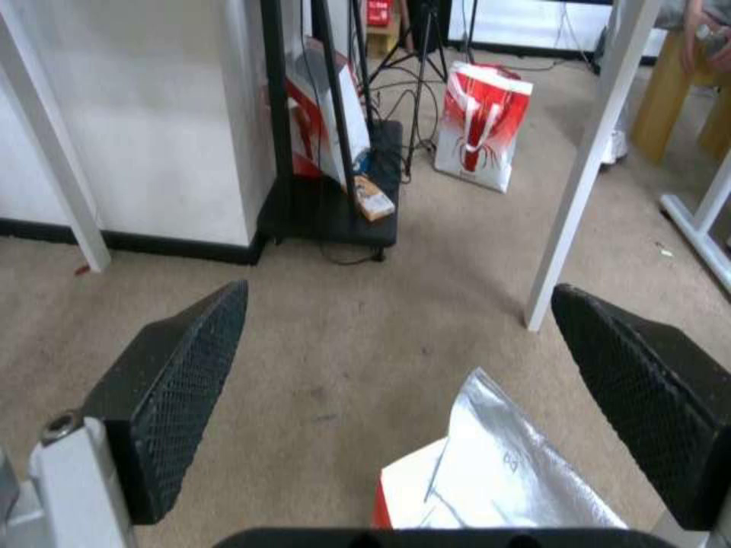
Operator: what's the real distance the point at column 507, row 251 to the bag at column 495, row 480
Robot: 0.775 metres.
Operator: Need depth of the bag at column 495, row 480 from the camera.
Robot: 0.536 metres.
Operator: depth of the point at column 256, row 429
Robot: 0.781 metres.
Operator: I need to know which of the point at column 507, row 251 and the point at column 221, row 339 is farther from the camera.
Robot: The point at column 507, row 251.
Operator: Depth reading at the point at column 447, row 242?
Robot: 1.216 metres.
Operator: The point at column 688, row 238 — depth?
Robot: 1.252 metres.
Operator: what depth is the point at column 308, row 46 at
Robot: 1.167 metres.
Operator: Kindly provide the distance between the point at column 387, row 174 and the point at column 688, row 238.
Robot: 1.055 metres.
